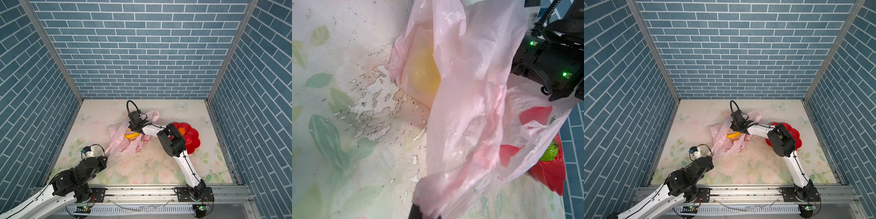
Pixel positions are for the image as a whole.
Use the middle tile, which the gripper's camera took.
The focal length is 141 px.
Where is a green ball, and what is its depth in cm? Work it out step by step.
Position in the image: (549, 153)
Edges: (545, 161), (557, 144)
Apparent size = sqrt((557 - 545)**2 + (161 - 144)**2) = 21 px
Physical size ~ 5.4 cm
Distance = focal length * physical size / apparent size = 141 * 5.4 / 21 = 36.3 cm
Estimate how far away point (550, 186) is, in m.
0.393
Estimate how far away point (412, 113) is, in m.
0.228
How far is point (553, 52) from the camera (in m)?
0.177
